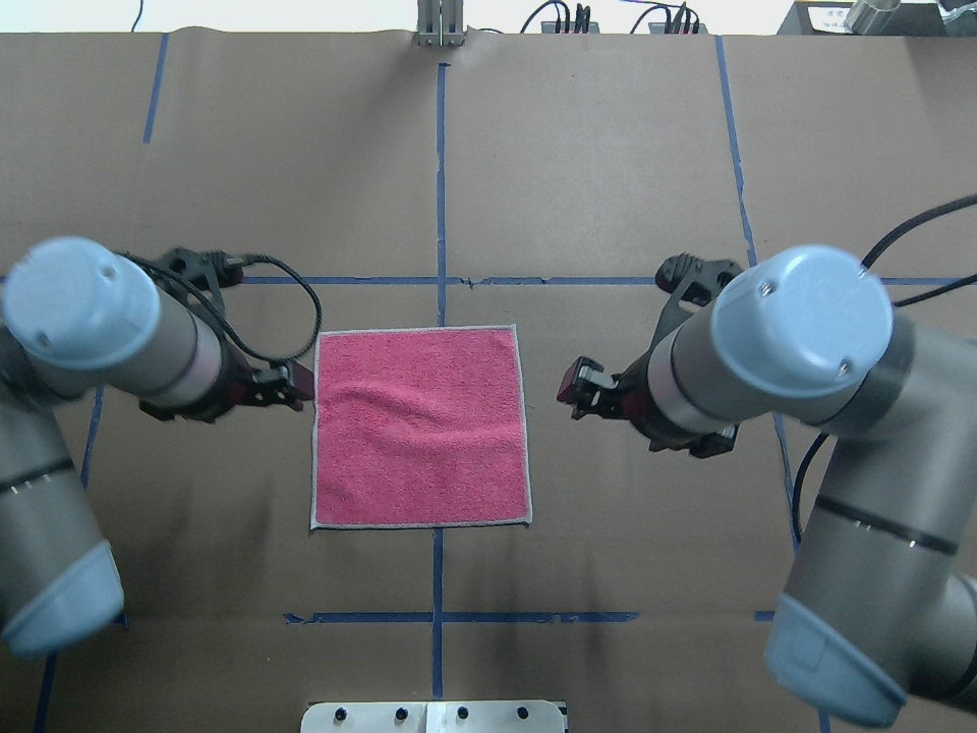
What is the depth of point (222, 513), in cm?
79.3
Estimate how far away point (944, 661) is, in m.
0.380
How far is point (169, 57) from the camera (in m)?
1.019
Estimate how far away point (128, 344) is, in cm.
44.2
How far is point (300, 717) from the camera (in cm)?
71.2
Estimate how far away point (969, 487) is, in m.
0.379
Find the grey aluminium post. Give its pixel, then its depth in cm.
(440, 22), 98.9 cm
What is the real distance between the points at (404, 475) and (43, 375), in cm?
43.3
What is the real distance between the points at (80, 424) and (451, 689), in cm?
51.4
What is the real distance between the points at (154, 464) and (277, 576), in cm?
19.8
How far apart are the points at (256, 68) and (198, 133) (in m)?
0.136
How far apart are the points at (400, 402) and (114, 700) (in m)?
0.424
